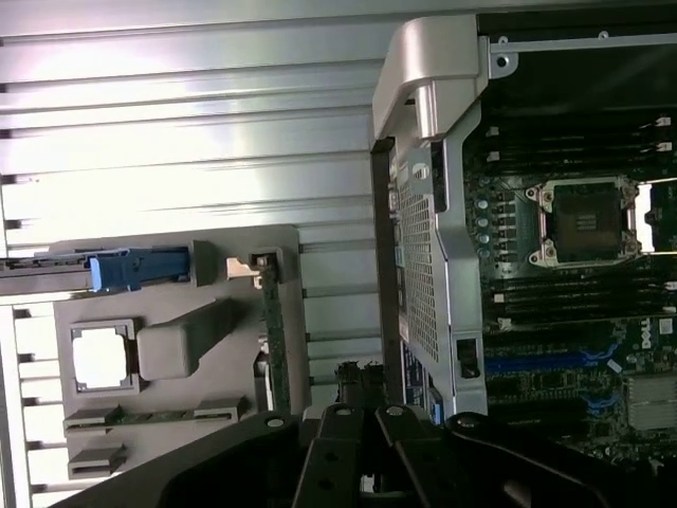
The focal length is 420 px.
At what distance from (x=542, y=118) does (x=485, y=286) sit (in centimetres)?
15.0

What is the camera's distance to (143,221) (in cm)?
36.9

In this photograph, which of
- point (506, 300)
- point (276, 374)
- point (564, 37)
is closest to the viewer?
point (564, 37)

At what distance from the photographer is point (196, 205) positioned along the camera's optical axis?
36.9 centimetres

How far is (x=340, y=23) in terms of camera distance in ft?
1.19

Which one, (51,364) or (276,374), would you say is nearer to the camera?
(276,374)

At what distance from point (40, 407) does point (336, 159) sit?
0.35 m

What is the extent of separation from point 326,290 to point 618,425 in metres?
0.28

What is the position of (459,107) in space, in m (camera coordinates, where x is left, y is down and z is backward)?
(-0.060, -0.075, -0.205)

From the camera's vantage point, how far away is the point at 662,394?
0.36 metres

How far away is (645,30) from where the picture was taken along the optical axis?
20.3 centimetres

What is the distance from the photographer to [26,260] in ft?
0.71

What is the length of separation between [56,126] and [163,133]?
0.10 m

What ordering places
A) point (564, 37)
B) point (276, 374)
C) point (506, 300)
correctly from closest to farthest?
1. point (564, 37)
2. point (276, 374)
3. point (506, 300)

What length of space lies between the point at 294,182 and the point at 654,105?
30.6cm

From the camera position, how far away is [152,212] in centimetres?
36.9

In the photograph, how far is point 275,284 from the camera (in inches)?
12.59

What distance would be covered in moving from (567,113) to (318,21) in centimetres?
22.7

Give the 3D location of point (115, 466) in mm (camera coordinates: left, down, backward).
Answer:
(191, 178, -354)

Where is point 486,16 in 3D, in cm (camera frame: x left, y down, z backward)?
(-7.2, -11.8, -20.0)

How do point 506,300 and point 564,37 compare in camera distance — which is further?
point 506,300

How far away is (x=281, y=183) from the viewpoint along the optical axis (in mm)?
368
